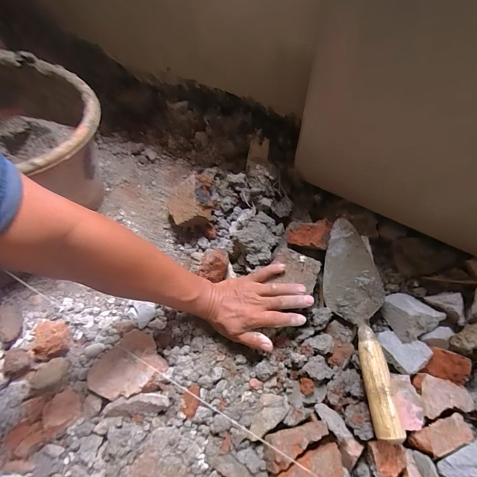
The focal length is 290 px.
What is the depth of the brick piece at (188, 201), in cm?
52.3
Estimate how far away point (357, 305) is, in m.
0.403
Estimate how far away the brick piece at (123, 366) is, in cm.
41.2
